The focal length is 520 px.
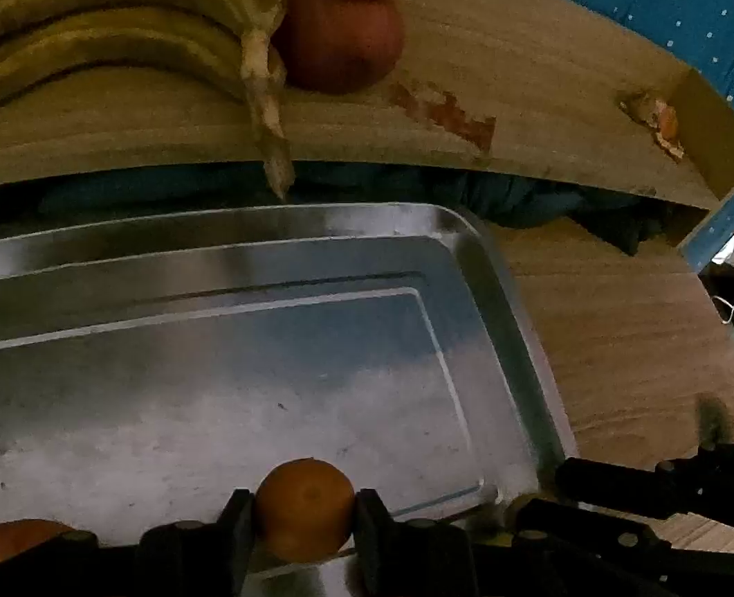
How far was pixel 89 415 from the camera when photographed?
0.171 m

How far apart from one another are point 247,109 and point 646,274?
32.0 centimetres

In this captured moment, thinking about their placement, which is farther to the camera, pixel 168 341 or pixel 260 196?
pixel 260 196

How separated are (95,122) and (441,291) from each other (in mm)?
182

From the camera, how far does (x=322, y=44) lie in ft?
0.684

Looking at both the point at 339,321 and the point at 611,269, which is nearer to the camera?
the point at 339,321

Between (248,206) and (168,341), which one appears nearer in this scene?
(168,341)

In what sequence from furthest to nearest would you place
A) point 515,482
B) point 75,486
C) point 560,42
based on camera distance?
point 560,42 > point 515,482 > point 75,486

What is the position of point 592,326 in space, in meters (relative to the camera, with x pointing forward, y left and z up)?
(0.306, -0.145, -0.013)

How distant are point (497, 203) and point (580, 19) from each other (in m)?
0.173

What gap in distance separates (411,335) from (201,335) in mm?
96

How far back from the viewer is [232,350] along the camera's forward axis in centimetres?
20.5

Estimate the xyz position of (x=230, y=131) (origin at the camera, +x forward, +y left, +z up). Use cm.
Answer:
(20.3, 5.5, 7.2)

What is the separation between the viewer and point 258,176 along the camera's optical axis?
0.223 m

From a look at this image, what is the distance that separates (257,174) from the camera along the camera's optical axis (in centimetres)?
22.2

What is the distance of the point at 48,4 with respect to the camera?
0.160m

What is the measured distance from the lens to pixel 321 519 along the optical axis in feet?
0.424

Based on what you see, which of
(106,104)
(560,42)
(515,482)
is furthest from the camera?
(560,42)

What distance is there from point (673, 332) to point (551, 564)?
1.069 ft

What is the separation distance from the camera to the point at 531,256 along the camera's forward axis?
0.323 metres

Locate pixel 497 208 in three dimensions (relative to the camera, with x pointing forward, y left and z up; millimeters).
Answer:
(298, -79, 55)

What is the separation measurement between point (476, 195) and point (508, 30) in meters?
0.133

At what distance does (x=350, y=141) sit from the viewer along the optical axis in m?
0.227
